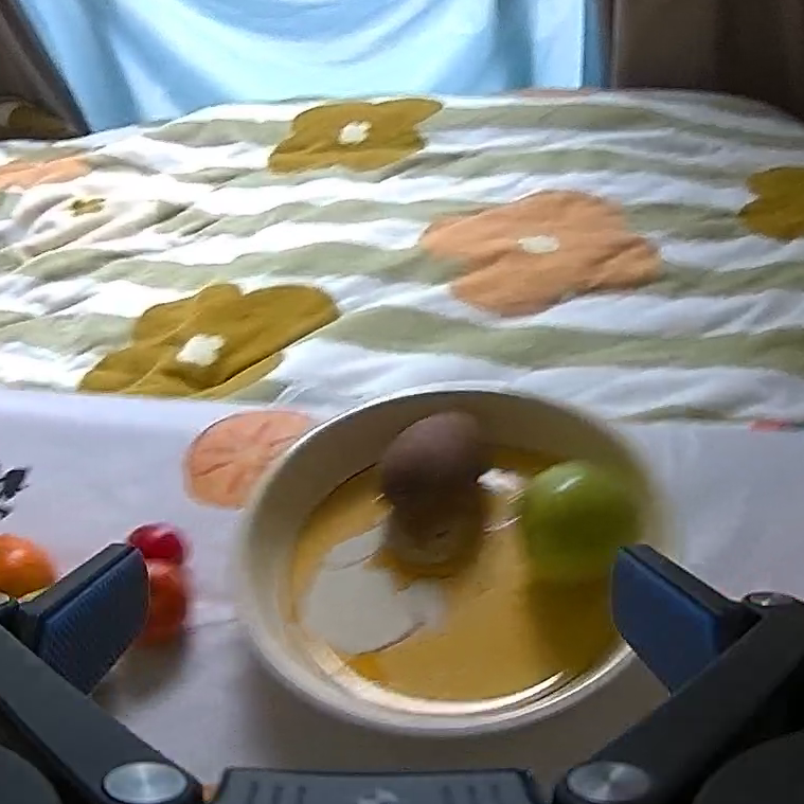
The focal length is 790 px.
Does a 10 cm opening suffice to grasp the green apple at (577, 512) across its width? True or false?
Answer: true
